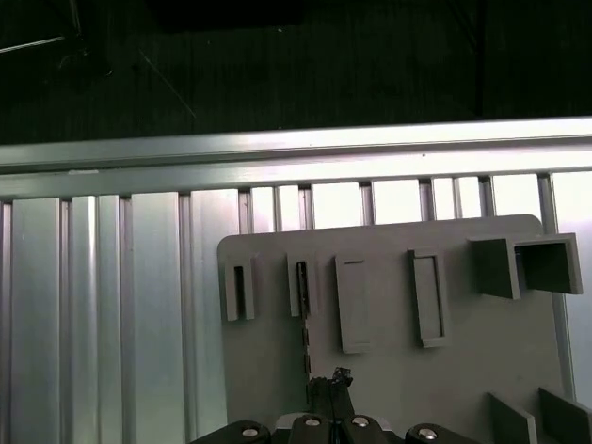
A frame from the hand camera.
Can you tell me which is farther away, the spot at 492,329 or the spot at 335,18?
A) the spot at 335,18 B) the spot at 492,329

A

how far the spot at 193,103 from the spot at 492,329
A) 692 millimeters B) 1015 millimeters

B

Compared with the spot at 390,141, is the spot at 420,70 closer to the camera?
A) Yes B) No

B

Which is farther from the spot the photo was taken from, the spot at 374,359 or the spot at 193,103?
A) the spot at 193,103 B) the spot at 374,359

A

